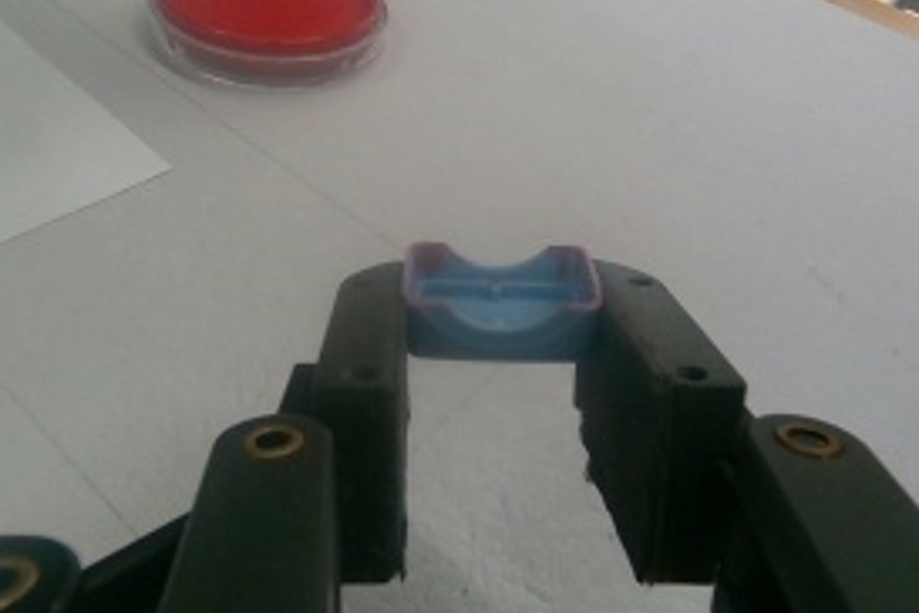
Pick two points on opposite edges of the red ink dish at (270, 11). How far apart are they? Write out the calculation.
Real size ≈ 7.4 cm
Opposite edges: (156, 13), (385, 13)
Size in the image = 385 - 156 = 229 px
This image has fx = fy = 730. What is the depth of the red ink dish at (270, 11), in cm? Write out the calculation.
Depth = focal length * real size / size in the image = 730 * 7.4 / 229 = 23.6 cm
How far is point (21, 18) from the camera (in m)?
0.240
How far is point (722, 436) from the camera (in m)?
0.069
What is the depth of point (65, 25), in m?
0.241
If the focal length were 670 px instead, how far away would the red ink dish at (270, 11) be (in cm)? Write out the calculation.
Depth = focal length * real size / size in the image = 670 * 7.4 / 229 = 21.7 cm
